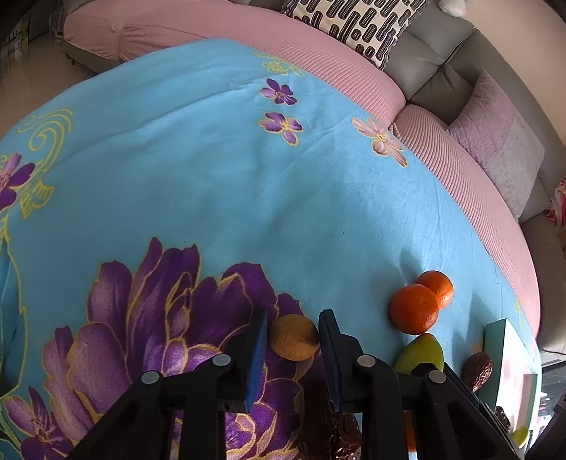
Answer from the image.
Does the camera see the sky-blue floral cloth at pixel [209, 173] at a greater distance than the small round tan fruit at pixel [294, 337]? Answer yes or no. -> yes
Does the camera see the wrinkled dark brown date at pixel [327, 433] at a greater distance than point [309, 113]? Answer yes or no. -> no
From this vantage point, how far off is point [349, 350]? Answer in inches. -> Estimated at 3 in.
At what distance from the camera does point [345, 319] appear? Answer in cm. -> About 14 cm from the camera.
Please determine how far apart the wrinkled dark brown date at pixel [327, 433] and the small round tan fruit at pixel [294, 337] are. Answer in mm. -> The distance is about 52 mm.
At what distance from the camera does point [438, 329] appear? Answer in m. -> That's 0.17 m.
